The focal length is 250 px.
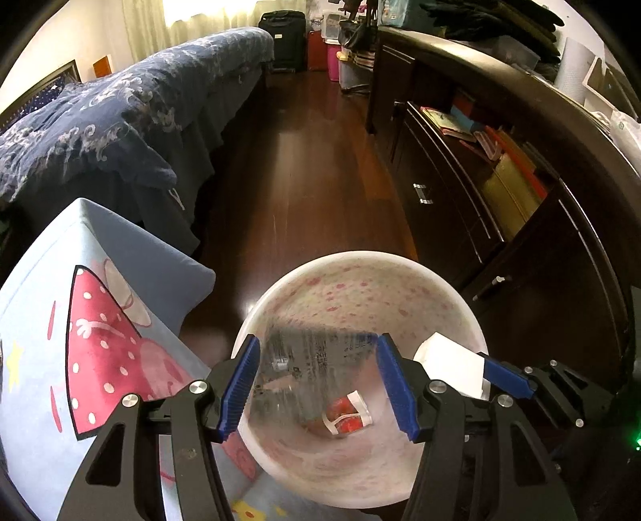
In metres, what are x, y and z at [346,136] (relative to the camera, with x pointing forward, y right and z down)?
(1.103, 0.154, -0.712)

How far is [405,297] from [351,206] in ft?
2.099

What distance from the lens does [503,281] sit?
0.315 meters

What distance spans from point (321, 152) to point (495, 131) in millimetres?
793

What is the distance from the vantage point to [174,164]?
458mm

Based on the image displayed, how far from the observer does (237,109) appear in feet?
3.034

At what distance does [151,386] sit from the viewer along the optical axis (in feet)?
0.408

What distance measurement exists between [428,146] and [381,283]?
51.4cm

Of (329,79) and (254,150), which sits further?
(329,79)

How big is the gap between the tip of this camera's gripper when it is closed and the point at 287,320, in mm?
116

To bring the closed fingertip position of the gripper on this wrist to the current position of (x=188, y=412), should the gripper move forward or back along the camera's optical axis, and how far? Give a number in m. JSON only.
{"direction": "back", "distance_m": 0.073}

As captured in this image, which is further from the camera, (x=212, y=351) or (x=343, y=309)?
(x=212, y=351)

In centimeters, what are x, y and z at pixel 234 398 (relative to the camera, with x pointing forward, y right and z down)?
(7.6, -2.9, 4.3)

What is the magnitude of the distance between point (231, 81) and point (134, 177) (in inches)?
29.86

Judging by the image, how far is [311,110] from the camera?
1278 millimetres

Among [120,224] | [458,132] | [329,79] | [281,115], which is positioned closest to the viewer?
[120,224]

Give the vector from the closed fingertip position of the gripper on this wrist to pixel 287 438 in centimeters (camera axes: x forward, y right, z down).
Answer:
(7.4, -2.9, 12.7)

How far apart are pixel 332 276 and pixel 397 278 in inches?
2.51

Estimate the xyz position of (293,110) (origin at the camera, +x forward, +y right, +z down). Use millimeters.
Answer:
(1277, -141, -1030)

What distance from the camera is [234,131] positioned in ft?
3.683

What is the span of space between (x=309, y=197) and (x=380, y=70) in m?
0.690

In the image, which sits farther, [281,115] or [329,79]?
[329,79]

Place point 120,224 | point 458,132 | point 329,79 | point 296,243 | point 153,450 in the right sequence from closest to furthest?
point 153,450 → point 120,224 → point 458,132 → point 296,243 → point 329,79

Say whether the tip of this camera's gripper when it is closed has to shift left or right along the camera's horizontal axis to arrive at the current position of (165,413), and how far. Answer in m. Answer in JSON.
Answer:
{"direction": "left", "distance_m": 0.050}

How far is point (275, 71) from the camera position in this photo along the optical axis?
1761 mm

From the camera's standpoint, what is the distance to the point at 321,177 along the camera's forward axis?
913 mm

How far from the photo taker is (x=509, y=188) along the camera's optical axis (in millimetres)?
398
